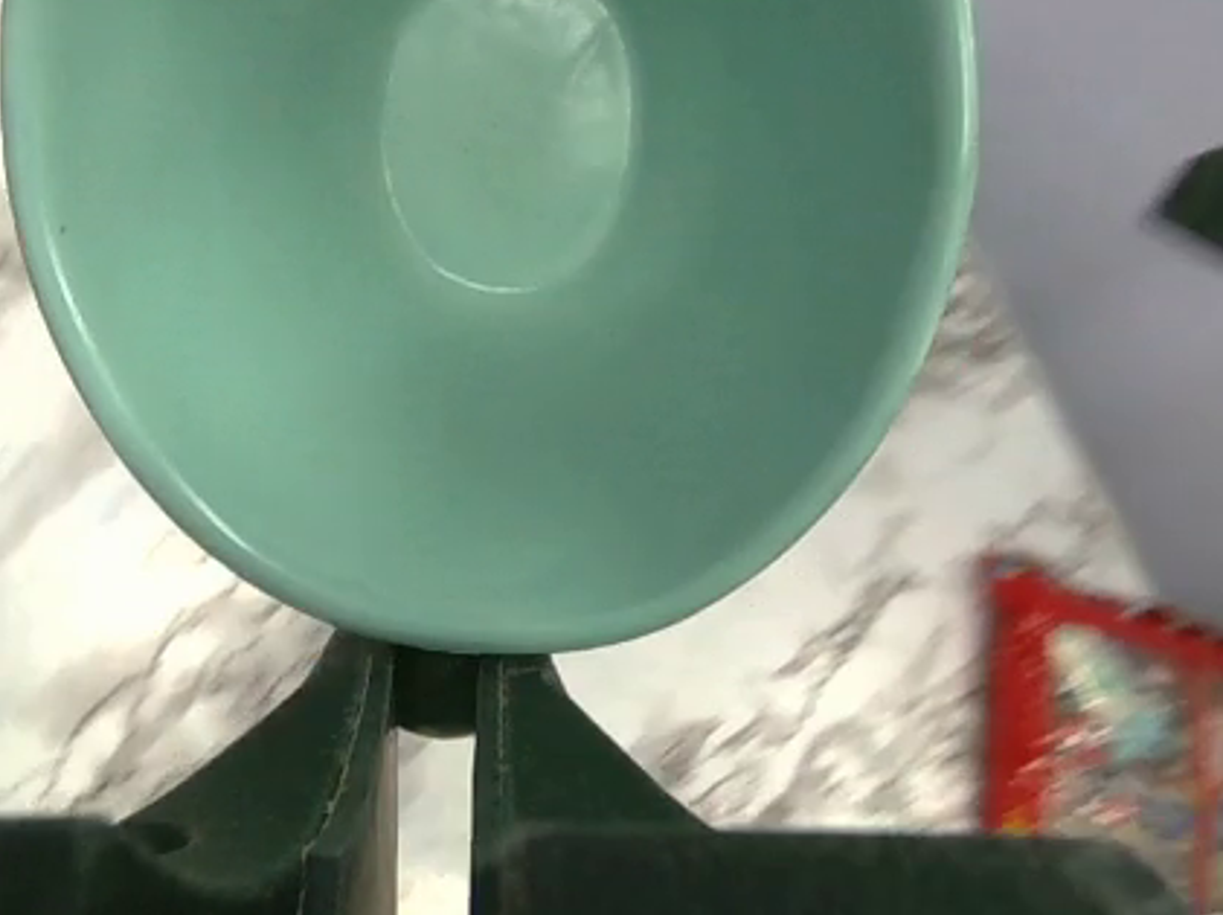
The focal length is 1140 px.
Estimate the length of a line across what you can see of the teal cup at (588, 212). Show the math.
Physical size ≈ 9.4 cm
Edges: (15, 212), (965, 212)
Apparent size = 965 - 15 = 950 px
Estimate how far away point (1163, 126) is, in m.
0.575
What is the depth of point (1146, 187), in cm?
59.4
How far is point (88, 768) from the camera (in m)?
0.381
